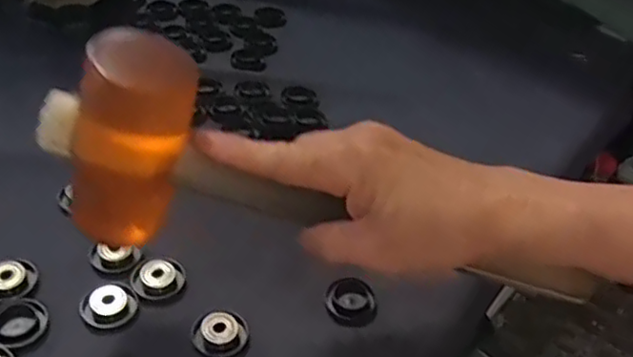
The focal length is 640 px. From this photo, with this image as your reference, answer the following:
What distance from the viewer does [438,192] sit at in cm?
29.4

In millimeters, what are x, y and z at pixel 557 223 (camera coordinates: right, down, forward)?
(108, 20, 289)

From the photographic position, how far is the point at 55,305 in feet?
1.316

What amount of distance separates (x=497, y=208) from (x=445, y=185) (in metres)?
0.025

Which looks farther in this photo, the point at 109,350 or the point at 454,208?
the point at 109,350

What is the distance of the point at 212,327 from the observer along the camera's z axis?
1.272 ft

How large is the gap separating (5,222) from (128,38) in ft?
0.713

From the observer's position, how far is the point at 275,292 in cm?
43.7

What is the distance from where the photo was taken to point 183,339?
0.391 metres

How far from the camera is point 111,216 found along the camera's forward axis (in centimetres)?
34.1

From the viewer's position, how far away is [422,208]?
29.5 centimetres

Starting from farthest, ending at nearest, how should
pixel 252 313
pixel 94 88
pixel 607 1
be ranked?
pixel 607 1, pixel 252 313, pixel 94 88

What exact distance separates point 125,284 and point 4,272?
0.245 feet

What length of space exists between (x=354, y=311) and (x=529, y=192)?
156mm

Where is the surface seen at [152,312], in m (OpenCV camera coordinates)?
(-0.103, 0.084, 0.404)

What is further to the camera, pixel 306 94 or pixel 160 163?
pixel 306 94

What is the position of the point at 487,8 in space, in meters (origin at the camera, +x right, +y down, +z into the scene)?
(0.249, -0.247, 0.938)

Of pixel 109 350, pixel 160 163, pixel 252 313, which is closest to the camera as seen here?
pixel 160 163

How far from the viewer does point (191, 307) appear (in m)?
0.415

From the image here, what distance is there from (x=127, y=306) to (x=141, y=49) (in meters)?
0.174

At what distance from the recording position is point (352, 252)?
31.3cm

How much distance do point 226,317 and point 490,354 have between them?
1.487 ft

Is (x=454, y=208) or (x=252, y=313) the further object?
(x=252, y=313)
